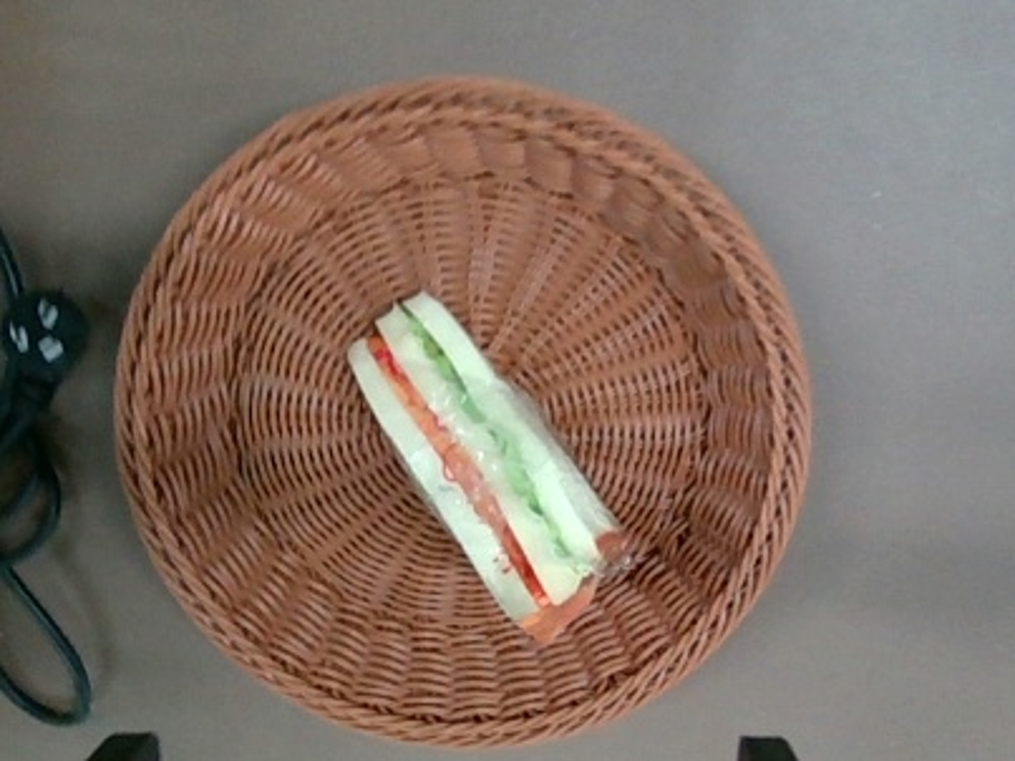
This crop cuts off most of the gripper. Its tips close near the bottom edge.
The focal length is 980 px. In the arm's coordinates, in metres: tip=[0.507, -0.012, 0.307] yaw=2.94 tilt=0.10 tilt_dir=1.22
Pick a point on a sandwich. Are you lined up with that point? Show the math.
Sandwich: at (489, 462)
Spot straight below the gripper: (504, 421)
Offset right in the image ≈ -0.005 m
Offset up in the image ≈ -0.014 m
Image right, in the arm's axes = (cos(yaw), sin(yaw)) = (cos(2.94), sin(2.94)) = (-0.980, 0.200)
Image up, in the arm's axes = (-sin(yaw), cos(yaw)) = (-0.200, -0.980)
Move = offset right × image right + offset up × image up = -0.005 × (-0.980, 0.200) + (-0.014) × (-0.200, -0.980) = (0.008, 0.013) m
Goal = tip + move = (0.507, -0.012) + (0.008, 0.013) = (0.515, 0.001) m
Distance to move = √(0.008² + 0.013²) = 0.015 m
Lined up (within 0.02 m)? 0.015 < 0.02, so yes
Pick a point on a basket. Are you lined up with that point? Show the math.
Basket: at (273, 462)
Spot straight below the gripper: (504, 421)
Offset right in the image ≈ -0.112 m
Offset up in the image ≈ -0.038 m
Image right, in the arm's axes = (cos(yaw), sin(yaw)) = (cos(2.94), sin(2.94)) = (-0.980, 0.200)
Image up, in the arm's axes = (-sin(yaw), cos(yaw)) = (-0.200, -0.980)
Move = offset right × image right + offset up × image up = -0.112 × (-0.980, 0.200) + (-0.038) × (-0.200, -0.980) = (0.117, 0.015) m
Goal = tip + move = (0.507, -0.012) + (0.117, 0.015) = (0.624, 0.003) m
Distance to move = √(0.117² + 0.015²) = 0.118 m
Lined up (within 0.02 m)? 0.118 ≥ 0.02, so no
